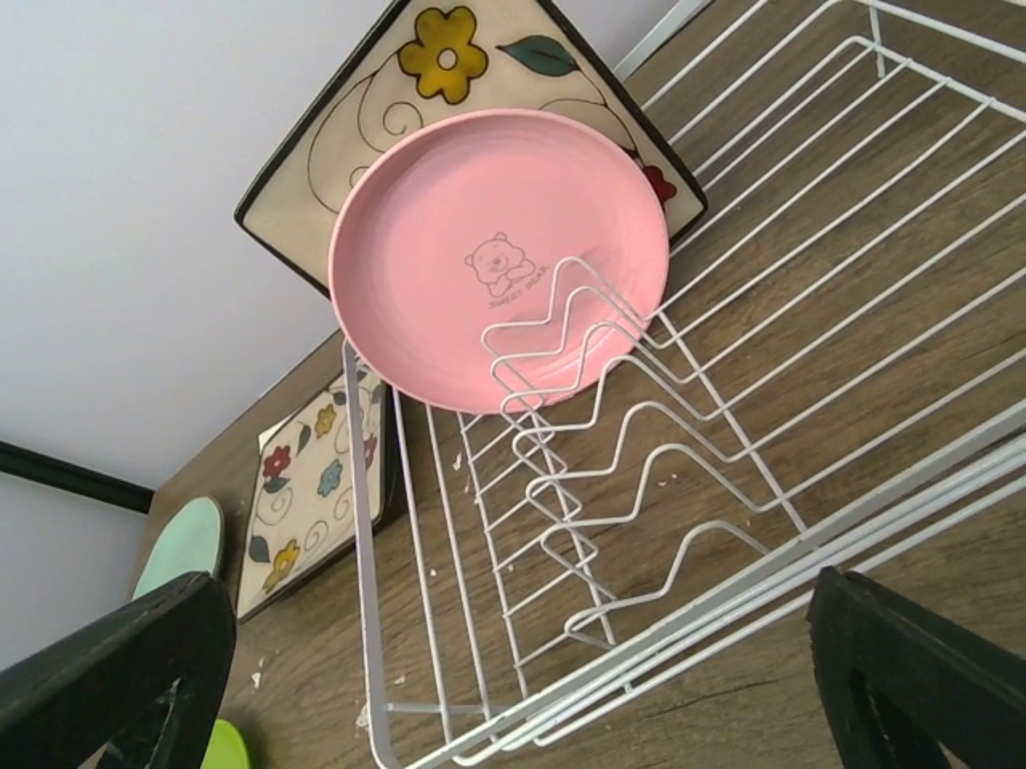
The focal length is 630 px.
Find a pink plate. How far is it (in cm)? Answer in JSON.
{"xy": [454, 231], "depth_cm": 36.4}
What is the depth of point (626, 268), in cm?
38.5
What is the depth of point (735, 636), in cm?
28.7
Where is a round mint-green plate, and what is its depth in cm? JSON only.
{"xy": [186, 545], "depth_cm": 75.8}
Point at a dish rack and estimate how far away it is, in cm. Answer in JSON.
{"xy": [813, 409], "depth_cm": 32.1}
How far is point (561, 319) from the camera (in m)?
0.41
